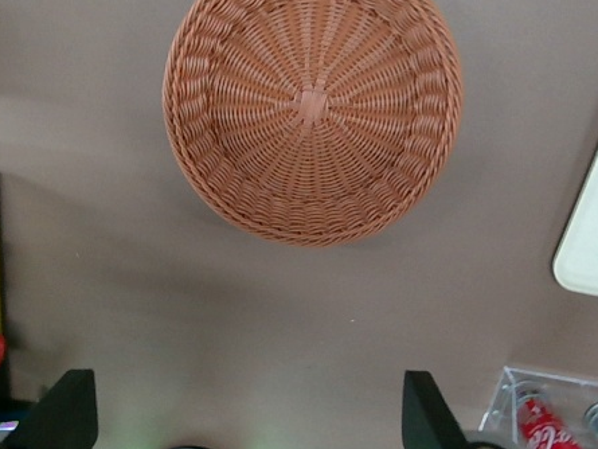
what depth is the point at (192,131) at
Use cm. Just the number.
53.9

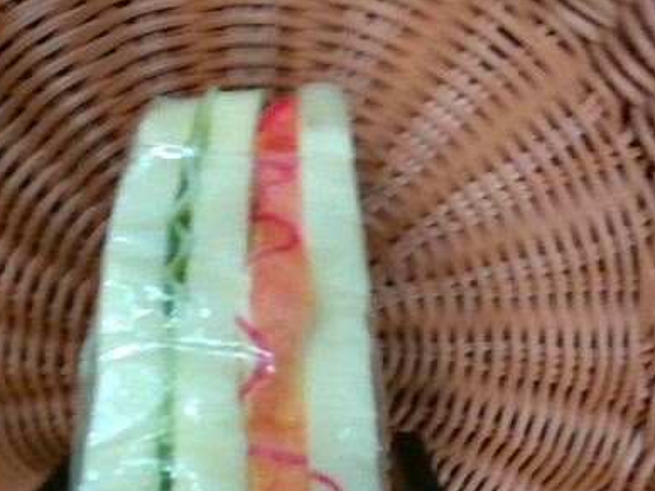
what depth is the point at (384,31) at
Use cm. Just the number.
16.2

